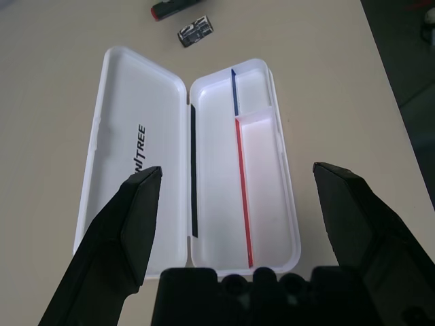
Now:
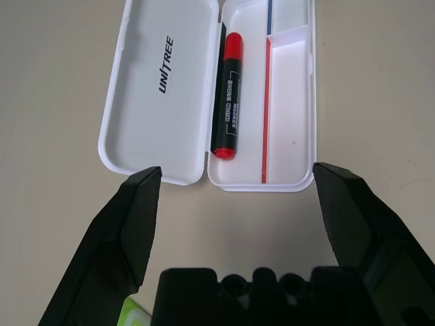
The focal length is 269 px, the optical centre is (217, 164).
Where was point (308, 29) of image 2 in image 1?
[273, 109]
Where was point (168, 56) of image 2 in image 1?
[142, 144]
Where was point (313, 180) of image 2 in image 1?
[301, 257]
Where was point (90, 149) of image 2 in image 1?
[61, 240]
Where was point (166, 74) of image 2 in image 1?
[141, 162]
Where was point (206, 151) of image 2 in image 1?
[188, 235]
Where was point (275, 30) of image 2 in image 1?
[242, 110]
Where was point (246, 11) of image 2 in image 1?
[212, 94]
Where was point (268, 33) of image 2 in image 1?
[236, 114]
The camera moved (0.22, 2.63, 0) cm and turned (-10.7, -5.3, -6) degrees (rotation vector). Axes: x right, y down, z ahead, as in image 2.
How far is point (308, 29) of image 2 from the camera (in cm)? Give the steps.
In image 1: (273, 109)
Lens distortion: small
Corrected for the turn = (273, 109) rotated by (10.7, 5.3, 6) degrees = (312, 60)
Disparity in y = 60 − 29 = 31 px
Pixels from centre = 60 − 164 = -104 px
Depth = (focal length × move down − pixels from centre × move ahead) ÷ disparity = (269 × 2.63 − (-104) × 0) ÷ 31 = (707.47 − 0) ÷ 31 = 707.47 ÷ 31 = 22.8 cm
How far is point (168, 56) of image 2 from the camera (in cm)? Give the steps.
In image 1: (142, 144)
Lens distortion: small
Corrected for the turn = (142, 144) rotated by (10.7, 5.3, 6) degrees = (171, 87)
Disparity in y = 87 − 56 = 31 px
Pixels from centre = 87 − 164 = -77 px
Depth = (focal length × move down − pixels from centre × move ahead) ÷ disparity = (269 × 2.63 − (-77) × 0) ÷ 31 = (707.47 − 0) ÷ 31 = 707.47 ÷ 31 = 22.8 cm
